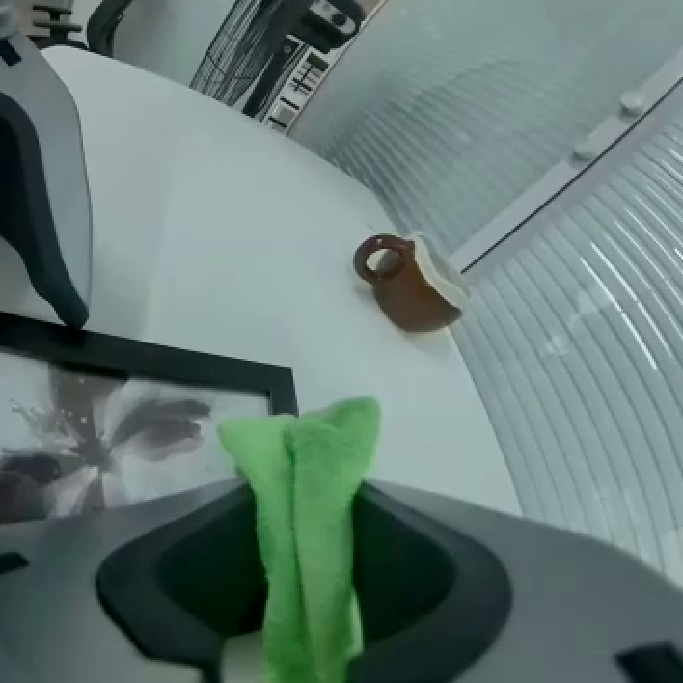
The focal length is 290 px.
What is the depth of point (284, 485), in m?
0.10
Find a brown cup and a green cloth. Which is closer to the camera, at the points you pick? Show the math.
Brown cup: at (421, 301), depth ≈ 25.2 cm
Green cloth: at (305, 467), depth ≈ 9.7 cm
Compare the depths: 9.7 < 25.2
Closer: green cloth
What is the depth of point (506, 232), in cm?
33.1
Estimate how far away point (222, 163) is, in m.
0.27
